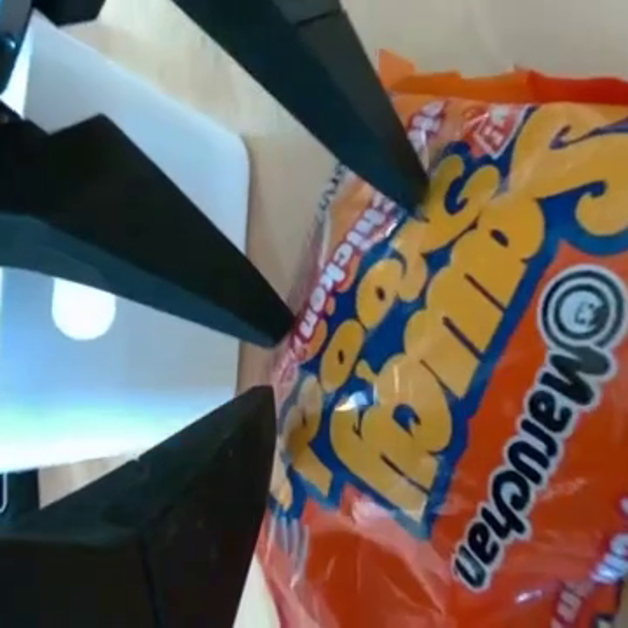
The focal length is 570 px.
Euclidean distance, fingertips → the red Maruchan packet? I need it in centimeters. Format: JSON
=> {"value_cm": 3.7}
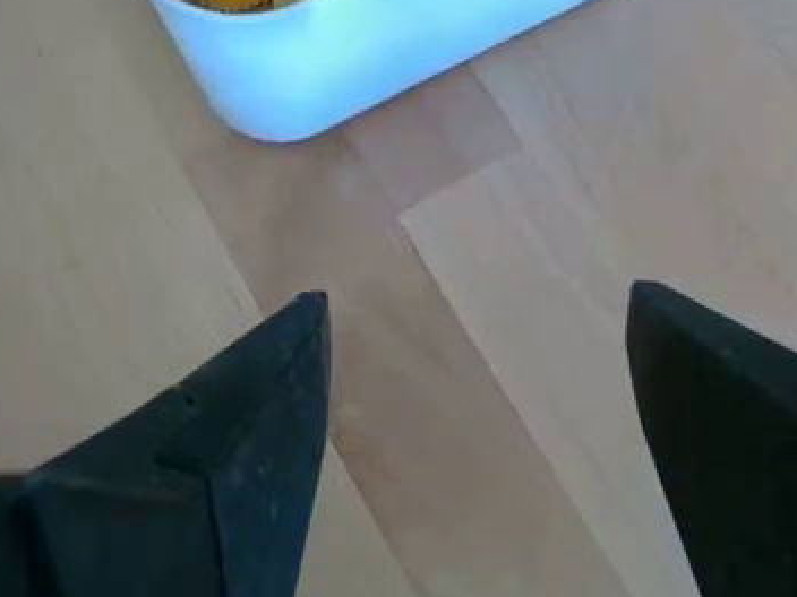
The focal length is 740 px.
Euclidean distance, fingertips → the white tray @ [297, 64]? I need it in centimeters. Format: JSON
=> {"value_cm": 8.8}
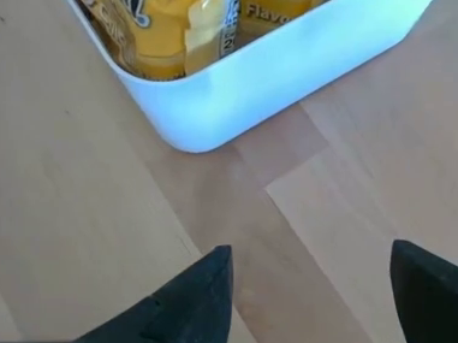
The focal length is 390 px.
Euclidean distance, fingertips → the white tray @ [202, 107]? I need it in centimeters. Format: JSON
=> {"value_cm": 9.1}
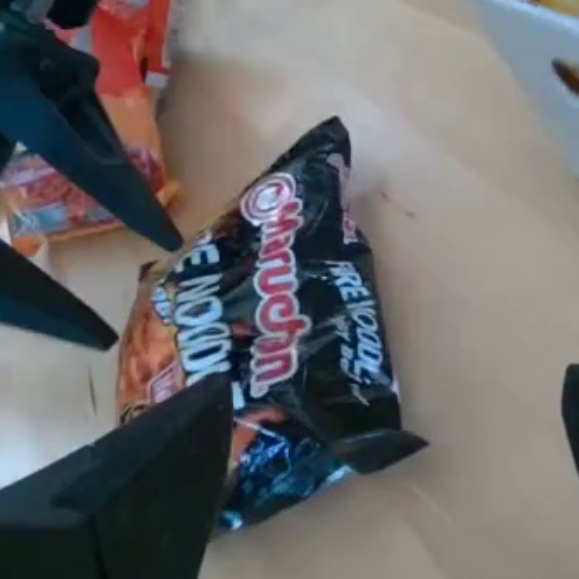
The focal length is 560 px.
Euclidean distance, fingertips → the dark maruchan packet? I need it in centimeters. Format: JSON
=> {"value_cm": 8.3}
